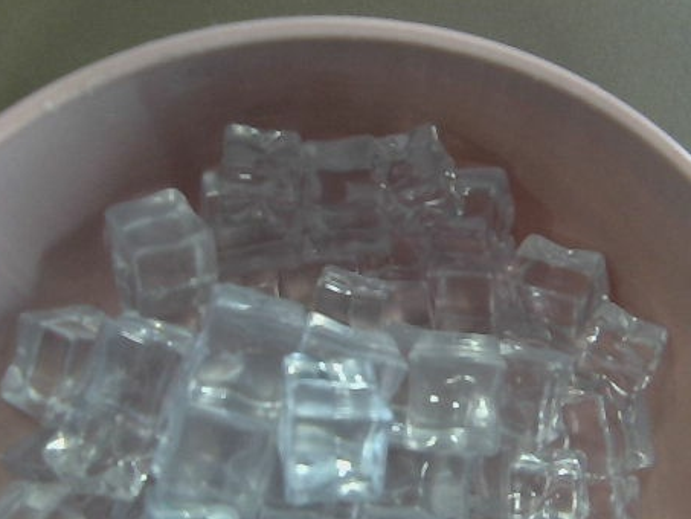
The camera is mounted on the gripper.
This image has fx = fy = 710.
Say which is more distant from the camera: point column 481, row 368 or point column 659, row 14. Point column 659, row 14.
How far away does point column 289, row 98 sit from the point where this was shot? 151 mm.
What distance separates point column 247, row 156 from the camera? 169 mm.
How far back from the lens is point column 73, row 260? 177 mm.
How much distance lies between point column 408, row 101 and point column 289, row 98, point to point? 25 mm.
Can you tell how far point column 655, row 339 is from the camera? 173 mm.
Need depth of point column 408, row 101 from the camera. 149 mm.
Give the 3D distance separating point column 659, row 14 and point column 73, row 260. 187 mm.
